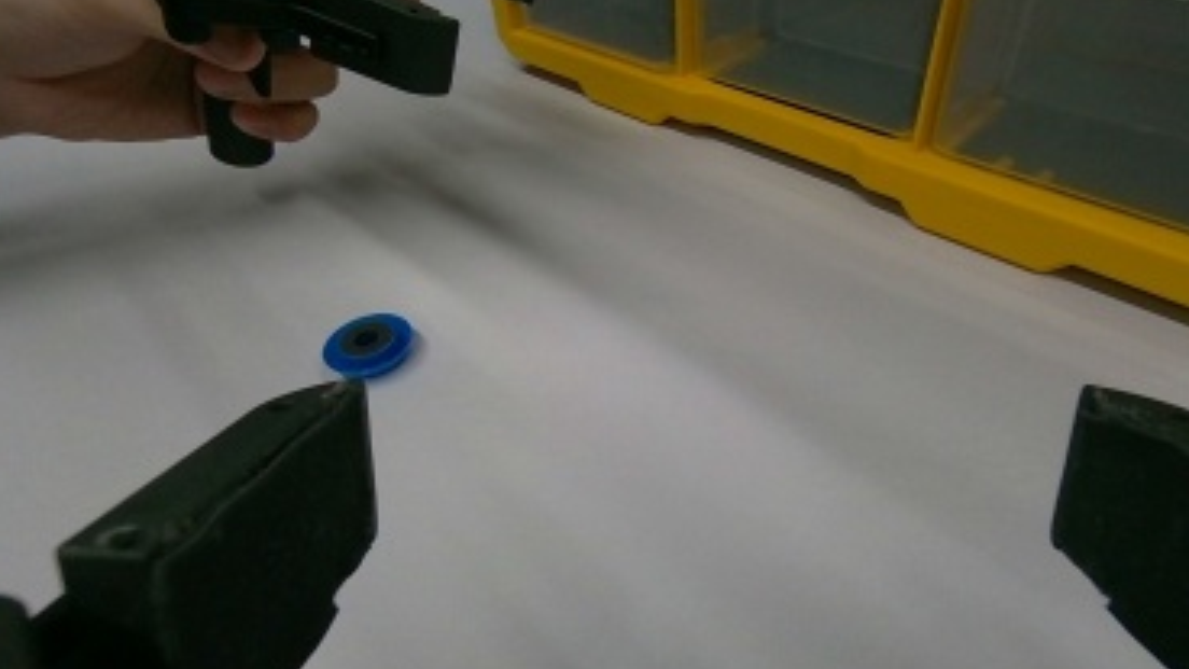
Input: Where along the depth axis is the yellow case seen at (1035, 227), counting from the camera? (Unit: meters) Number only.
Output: 0.238
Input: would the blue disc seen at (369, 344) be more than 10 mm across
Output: yes
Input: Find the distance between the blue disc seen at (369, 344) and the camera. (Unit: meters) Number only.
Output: 0.232
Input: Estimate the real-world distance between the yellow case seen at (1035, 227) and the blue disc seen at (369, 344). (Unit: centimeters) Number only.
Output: 22.8
